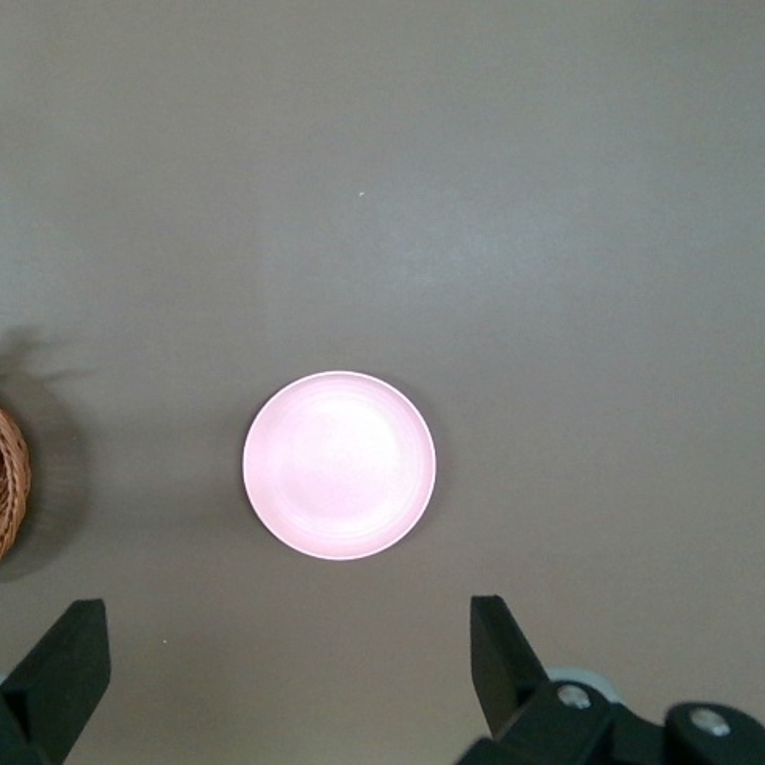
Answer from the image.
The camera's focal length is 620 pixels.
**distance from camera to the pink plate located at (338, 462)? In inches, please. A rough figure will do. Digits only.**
25

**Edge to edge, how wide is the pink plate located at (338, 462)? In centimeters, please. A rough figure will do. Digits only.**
19

